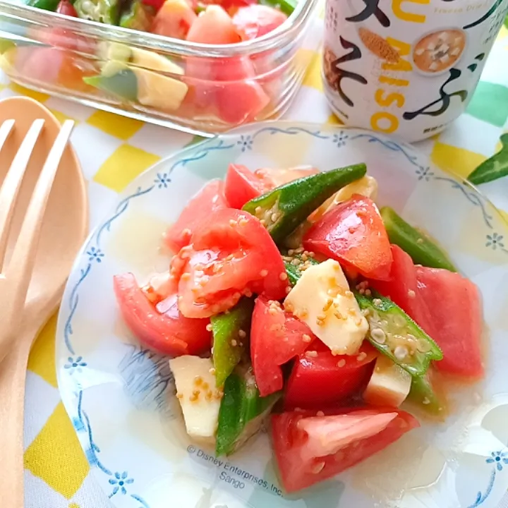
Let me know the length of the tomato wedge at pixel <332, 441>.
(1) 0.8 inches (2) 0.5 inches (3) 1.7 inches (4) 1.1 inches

3

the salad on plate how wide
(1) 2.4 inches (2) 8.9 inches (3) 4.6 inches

3

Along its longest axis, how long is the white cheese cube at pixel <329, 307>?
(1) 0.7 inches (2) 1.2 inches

2

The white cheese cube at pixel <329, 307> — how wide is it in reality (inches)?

0.7 inches

